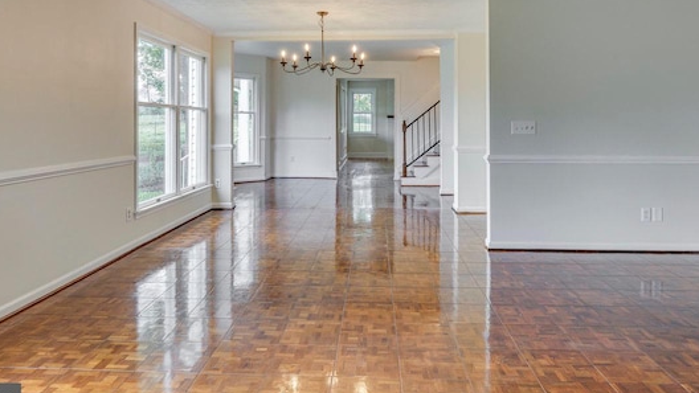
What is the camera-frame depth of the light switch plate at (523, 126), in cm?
425.4
